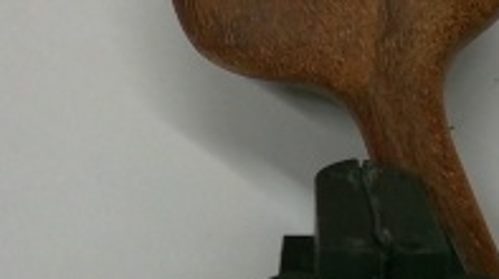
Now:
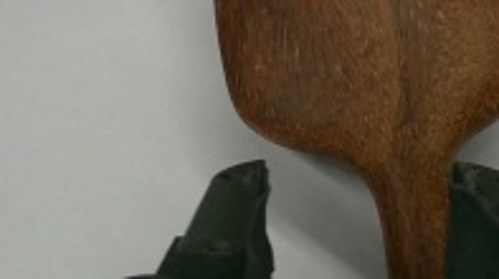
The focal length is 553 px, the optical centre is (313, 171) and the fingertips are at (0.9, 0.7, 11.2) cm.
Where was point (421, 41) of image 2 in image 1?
out of view
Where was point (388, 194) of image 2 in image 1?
[375, 119]
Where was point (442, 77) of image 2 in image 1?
out of view
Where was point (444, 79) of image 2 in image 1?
out of view
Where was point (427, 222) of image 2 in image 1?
[422, 147]
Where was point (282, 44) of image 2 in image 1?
out of view
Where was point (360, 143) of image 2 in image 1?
[337, 63]
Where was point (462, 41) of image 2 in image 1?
out of view
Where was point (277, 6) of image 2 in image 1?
out of view
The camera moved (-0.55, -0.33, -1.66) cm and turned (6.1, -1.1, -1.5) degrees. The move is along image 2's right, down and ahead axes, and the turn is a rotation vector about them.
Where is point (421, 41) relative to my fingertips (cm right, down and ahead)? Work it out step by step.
Match in image 1: out of view, so can't triangulate
Depth by eye ~ 13.1 cm
Right of the camera = (x - centre x) * depth / focal length = (421 - 313) * 13.1 / 553 = 2.6 cm
Down from the camera = (y - centre y) * depth / focal length = (41 - 171) * 13.1 / 553 = -3.1 cm
Offset = (right, down, depth) - fingertips = (2.6, -3.1, 13.1) - (0.9, 0.7, 11.2) = (1.7, -3.8, 1.9) cm
Between the fingers? no
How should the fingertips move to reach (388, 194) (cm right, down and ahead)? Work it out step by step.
Match in image 1: (375, 119)
Lens distortion: small
With the camera's turn undone = (375, 119) rotated by (-6.1, 1.1, 1.5) degrees = (386, 180)
Disparity in y = 180 - 194 = -14 px
Pixels from centre = 180 - 171 = 9 px
Depth = (focal length * move down - pixels from centre * move ahead) / disparity = (553 * (-0.33) - 9 * (-1.66)) / (-14) = (-182.49 - (-14.94)) / (-14) = -167.55 / (-14) = 12.0 cm
Right of the camera = (x - centre x) * depth / focal length = (388 - 313) * 12.0 / 553 = 1.6 cm
Down from the camera = (y - centre y) * depth / focal length = (194 - 171) * 12.0 / 553 = 0.5 cm
Offset = (right, down, depth) - fingertips = (1.6, 0.5, 12.0) - (0.9, 0.7, 11.2) = (0.7, -0.2, 0.8) cm
Between the fingers? maybe
